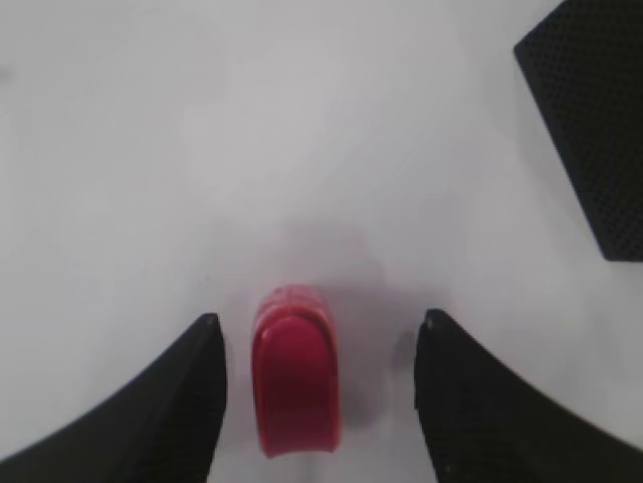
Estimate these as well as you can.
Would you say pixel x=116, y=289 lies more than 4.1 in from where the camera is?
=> Yes.
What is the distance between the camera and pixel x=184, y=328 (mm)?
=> 143 mm.
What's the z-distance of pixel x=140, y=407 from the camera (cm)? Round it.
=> 8 cm.
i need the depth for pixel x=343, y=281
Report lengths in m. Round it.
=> 0.15 m.
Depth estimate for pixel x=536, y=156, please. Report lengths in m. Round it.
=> 0.15 m.
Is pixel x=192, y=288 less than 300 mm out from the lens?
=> Yes.
